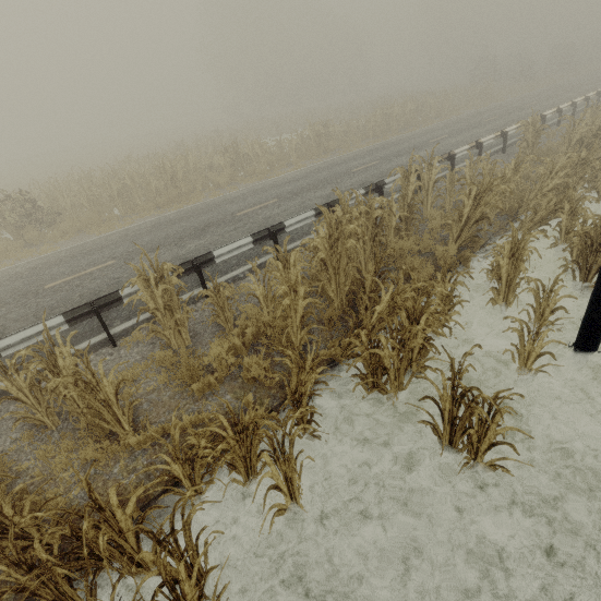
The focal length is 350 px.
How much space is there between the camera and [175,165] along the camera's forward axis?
16.0m

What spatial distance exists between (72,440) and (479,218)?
829 centimetres

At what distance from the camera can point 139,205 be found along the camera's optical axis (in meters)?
16.6

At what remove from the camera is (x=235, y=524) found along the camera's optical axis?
4.22 m

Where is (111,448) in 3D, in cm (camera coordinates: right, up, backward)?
(-247, -194, -471)

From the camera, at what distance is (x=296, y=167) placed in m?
18.1

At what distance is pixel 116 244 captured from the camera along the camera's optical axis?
1133 centimetres

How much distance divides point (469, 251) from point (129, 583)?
26.0ft

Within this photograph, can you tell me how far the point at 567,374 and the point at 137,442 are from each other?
632 centimetres

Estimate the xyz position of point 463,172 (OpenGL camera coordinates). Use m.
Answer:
(6.17, 4.85, -12.94)

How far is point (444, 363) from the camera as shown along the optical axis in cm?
588

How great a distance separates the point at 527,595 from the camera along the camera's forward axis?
330cm

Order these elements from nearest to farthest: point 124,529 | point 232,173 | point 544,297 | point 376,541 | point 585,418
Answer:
point 124,529 → point 376,541 → point 585,418 → point 544,297 → point 232,173

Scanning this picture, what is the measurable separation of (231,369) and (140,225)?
9.91 meters

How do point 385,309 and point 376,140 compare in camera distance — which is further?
point 376,140

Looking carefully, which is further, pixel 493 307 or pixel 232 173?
pixel 232 173

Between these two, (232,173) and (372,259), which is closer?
(372,259)

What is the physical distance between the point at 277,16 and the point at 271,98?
9.48 m

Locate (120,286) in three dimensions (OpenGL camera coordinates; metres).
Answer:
(-4.36, 0.36, -8.58)

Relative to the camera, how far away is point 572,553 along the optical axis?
138 inches

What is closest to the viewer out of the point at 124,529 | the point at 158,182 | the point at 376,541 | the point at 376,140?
the point at 124,529
